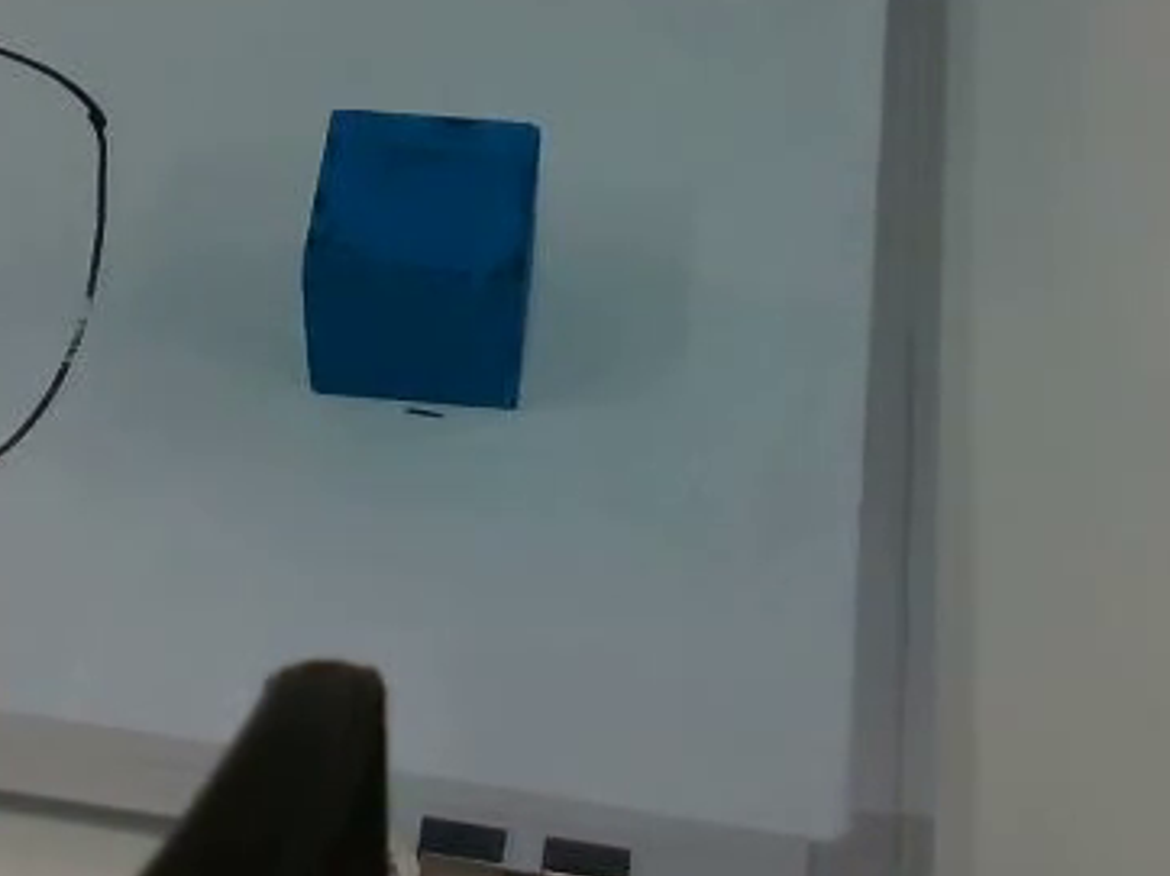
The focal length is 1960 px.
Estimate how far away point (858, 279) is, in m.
0.492
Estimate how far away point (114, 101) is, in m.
0.535
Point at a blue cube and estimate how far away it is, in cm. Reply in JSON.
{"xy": [421, 214], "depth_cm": 43.8}
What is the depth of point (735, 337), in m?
0.480
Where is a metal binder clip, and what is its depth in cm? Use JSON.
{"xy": [457, 851], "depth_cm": 38.8}
